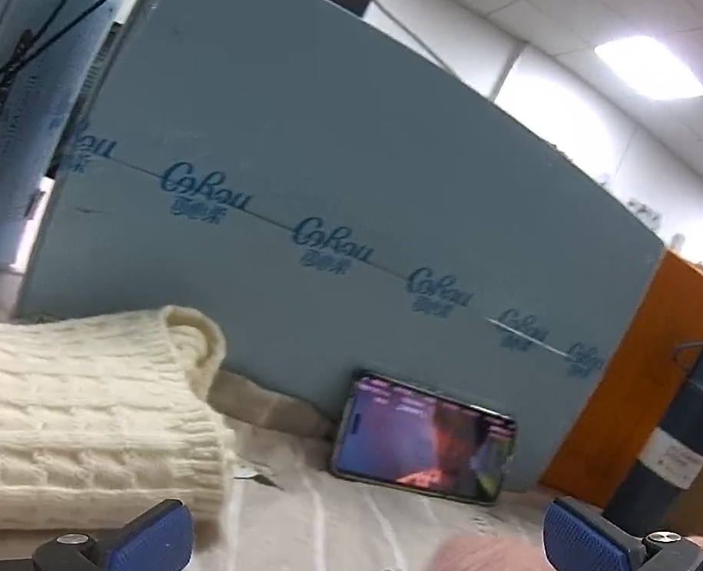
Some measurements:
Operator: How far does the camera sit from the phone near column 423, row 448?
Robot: About 401 millimeters from the camera.
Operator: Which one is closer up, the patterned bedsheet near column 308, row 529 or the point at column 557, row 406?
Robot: That's the patterned bedsheet near column 308, row 529.
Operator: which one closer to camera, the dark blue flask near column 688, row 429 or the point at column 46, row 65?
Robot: The closer one is the point at column 46, row 65.
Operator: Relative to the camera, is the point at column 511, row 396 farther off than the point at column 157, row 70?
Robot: Yes.
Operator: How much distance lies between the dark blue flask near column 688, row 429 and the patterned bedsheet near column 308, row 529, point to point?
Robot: Somewhere around 406 millimeters.
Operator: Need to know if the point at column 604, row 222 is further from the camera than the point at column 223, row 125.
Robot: Yes.
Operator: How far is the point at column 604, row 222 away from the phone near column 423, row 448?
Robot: My estimate is 230 millimeters.
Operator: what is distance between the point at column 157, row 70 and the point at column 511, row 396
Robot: 354 millimeters
